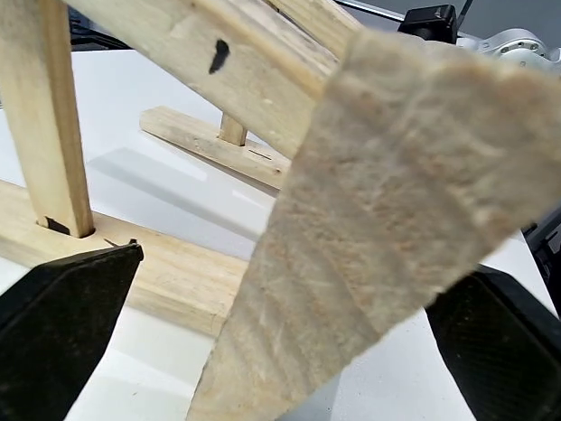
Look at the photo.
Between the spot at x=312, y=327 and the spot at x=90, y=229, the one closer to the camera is the spot at x=312, y=327.
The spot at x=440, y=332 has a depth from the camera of 7.5 centimeters.
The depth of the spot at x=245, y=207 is 24.7 centimeters.
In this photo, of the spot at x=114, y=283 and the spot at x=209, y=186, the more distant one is the spot at x=209, y=186.
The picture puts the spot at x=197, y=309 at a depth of 13.3 centimeters.
